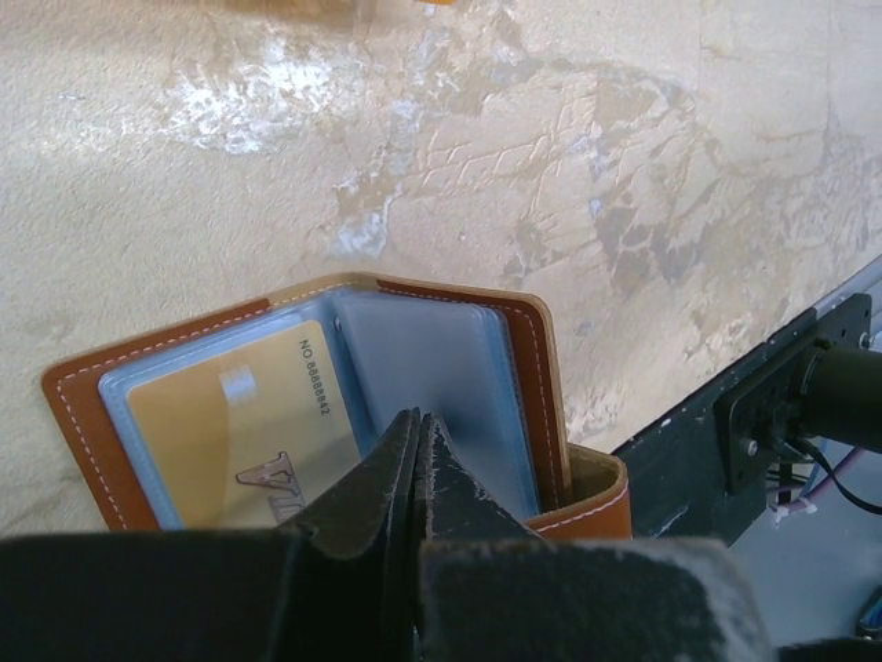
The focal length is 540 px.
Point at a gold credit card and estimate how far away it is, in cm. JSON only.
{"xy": [245, 430], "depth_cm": 14.9}
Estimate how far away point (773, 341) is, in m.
0.347
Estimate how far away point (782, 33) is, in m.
0.287
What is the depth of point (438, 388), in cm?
14.0
